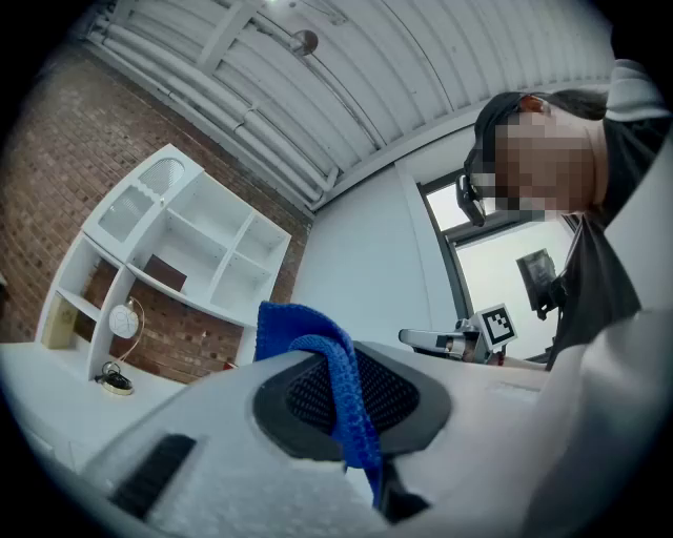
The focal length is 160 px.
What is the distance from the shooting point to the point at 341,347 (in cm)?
9.2

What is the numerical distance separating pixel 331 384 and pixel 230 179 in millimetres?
1667

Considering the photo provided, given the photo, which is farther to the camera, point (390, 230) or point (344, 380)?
point (390, 230)

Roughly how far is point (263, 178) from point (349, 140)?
974 mm

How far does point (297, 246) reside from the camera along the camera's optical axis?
1.56m

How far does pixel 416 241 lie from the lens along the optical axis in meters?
0.78

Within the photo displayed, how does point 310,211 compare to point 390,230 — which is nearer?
point 390,230

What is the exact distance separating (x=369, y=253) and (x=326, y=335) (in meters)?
0.94

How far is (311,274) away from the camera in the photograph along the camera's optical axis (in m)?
1.31

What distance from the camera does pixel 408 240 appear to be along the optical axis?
87.4cm

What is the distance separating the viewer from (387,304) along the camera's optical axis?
2.506 feet

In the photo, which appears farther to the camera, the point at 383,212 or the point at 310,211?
the point at 310,211

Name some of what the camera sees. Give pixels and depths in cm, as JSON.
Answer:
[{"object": "cloth", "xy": [347, 390], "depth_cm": 7.9}]

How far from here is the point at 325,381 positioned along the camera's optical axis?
0.274ft

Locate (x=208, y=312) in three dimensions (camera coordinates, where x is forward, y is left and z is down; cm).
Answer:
(70.0, 71.5, 24.7)

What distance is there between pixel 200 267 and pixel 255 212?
485 mm

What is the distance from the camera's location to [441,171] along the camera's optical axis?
1.26 metres

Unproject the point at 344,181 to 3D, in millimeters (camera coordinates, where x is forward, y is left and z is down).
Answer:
(1567, -39, -914)
